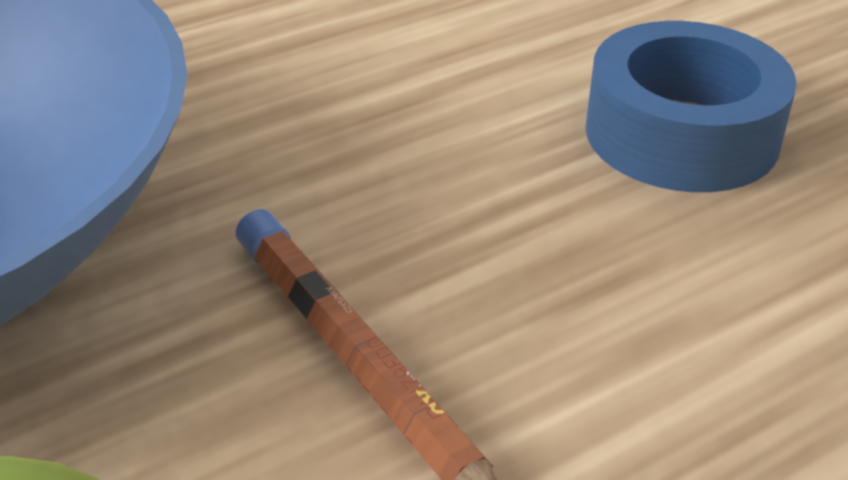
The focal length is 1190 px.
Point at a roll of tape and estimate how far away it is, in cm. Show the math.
Pixel: (682, 131)
Endpoints: (590, 90), (786, 122)
Size in pixels = sqrt((786 - 590)**2 + (122 - 90)**2) = 199 px
Real size ~ 4.6 cm
Distance = focal length * real size / size in pixels = 1190 * 4.6 / 199 = 27.5 cm
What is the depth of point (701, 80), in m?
0.307
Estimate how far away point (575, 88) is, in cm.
31.6
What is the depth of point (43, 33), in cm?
28.5
